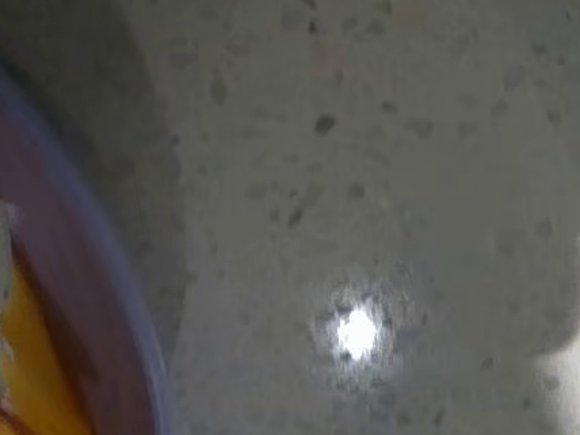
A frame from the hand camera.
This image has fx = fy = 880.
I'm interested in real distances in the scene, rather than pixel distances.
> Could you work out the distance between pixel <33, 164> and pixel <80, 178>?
0.008 m
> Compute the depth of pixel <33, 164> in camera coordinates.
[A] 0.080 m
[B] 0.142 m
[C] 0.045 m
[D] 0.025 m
B
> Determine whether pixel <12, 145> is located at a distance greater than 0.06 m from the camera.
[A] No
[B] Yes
B
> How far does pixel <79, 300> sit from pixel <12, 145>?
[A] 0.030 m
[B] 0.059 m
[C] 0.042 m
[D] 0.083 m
A
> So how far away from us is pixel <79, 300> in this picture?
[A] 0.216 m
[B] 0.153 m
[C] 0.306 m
B
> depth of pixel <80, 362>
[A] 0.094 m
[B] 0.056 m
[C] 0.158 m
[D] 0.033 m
C
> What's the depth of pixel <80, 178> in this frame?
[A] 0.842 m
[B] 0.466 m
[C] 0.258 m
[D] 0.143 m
D
